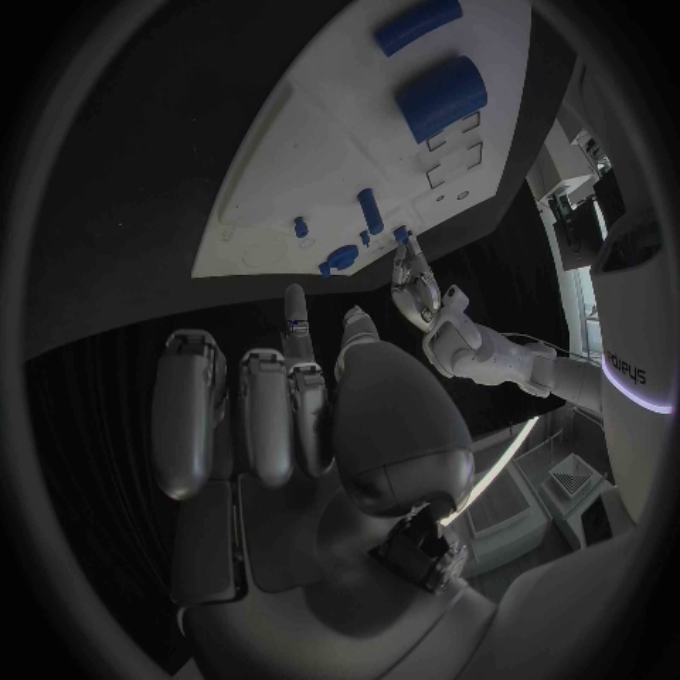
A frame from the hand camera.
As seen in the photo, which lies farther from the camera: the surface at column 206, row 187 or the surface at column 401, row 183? Checking the surface at column 206, row 187 against the surface at column 401, row 183, the farther from the camera turns out to be the surface at column 401, row 183.
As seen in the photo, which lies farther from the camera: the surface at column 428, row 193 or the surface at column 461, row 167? Checking the surface at column 428, row 193 against the surface at column 461, row 167, the farther from the camera turns out to be the surface at column 428, row 193.
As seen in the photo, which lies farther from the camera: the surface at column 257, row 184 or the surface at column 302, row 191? Checking the surface at column 257, row 184 against the surface at column 302, row 191, the farther from the camera turns out to be the surface at column 302, row 191.
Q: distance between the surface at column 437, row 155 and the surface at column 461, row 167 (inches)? Measured point to point, the surface at column 437, row 155 and the surface at column 461, row 167 are 1.8 inches apart.
